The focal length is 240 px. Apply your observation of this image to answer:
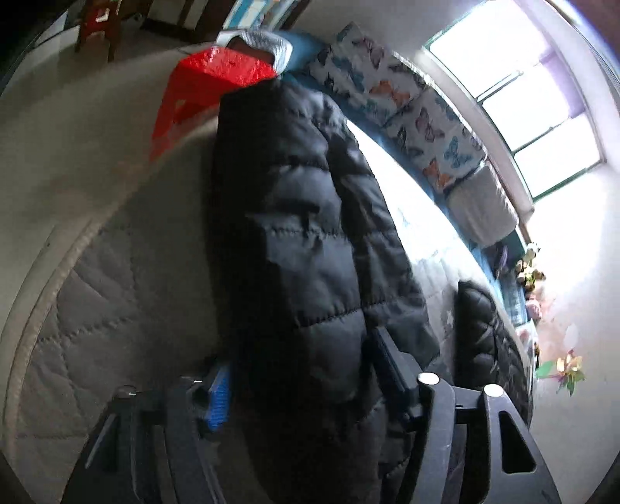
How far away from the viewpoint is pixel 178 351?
0.12 metres

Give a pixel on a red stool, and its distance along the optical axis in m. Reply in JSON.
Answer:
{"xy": [221, 74], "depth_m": 0.570}

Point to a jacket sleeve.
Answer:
(302, 217)

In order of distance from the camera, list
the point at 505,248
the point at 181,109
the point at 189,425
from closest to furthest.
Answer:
the point at 189,425 < the point at 181,109 < the point at 505,248

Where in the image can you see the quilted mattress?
(116,291)

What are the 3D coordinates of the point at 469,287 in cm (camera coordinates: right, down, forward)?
(27.0, 3.7, 33.6)

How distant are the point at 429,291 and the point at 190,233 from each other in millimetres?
295

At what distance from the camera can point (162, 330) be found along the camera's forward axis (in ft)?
0.39

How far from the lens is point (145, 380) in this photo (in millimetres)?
102

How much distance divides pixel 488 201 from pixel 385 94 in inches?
48.89

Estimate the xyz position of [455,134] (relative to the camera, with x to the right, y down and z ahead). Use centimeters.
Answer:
(106.5, -95.9, 131.0)

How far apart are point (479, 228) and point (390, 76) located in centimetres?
150.5

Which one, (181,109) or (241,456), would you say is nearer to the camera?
(241,456)

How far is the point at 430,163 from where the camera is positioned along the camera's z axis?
5.128ft

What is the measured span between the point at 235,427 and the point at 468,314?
14.20 inches

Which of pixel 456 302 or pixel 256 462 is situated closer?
pixel 256 462

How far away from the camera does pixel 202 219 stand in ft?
0.52

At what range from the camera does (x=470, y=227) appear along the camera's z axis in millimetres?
1776

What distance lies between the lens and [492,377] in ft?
0.82

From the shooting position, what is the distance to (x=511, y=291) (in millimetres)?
1811

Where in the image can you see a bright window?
[523,97]
